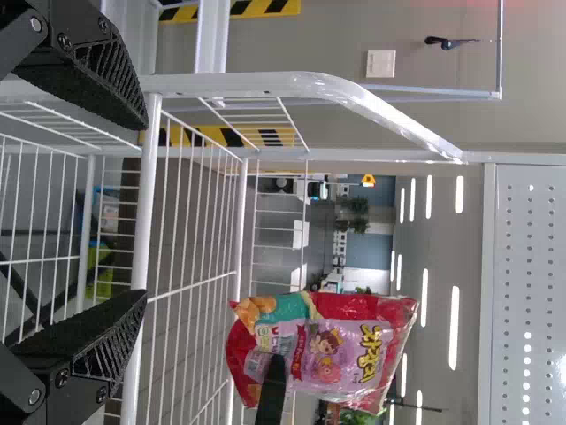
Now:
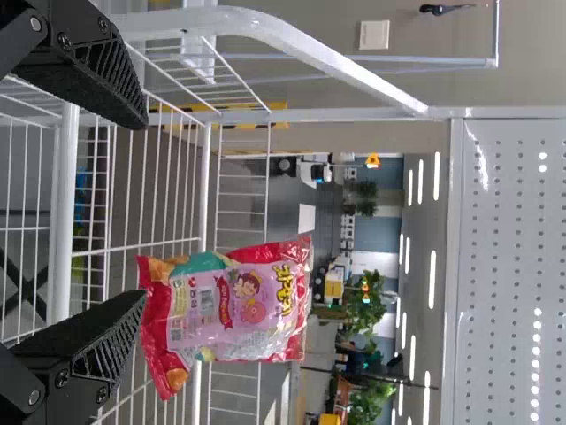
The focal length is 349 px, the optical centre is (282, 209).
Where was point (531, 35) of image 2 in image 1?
[530, 70]
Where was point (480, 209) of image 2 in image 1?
[513, 252]
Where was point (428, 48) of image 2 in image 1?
[433, 78]
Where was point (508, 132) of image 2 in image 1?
[540, 178]
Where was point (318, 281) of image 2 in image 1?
hidden
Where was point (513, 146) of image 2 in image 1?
[544, 191]
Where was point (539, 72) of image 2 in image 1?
[539, 104]
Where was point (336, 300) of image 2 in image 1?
hidden
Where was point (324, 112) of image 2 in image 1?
[361, 153]
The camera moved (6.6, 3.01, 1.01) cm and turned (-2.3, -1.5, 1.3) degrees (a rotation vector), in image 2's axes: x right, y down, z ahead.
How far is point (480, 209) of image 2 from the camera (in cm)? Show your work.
Same point in image 1: (513, 252)
Lens distortion: small
Corrected for the turn = (513, 252) rotated by (2.3, 1.5, -1.3) degrees = (526, 233)
Shift in x = 526 - 480 = 46 px
Pixels from centre = 526 - 282 = 244 px
Depth = (focal length * move right - pixels from centre * move ahead) / shift = (349 * 6.6 - 244 * 1.01) / 46 = (2303.4 - 246.44) / 46 = 2056.96 / 46 = 44.7 cm
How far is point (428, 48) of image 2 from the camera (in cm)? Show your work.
Same point in image 1: (433, 78)
Lens distortion: small
Corrected for the turn = (433, 78) rotated by (2.3, 1.5, -1.3) degrees = (443, 56)
Shift in x = 443 - 428 = 15 px
Pixels from centre = 443 - 282 = 161 px
Depth = (focal length * move right - pixels from centre * move ahead) / shift = (349 * 6.6 - 161 * 1.01) / 15 = (2303.4 - 162.61) / 15 = 2140.79 / 15 = 142.7 cm
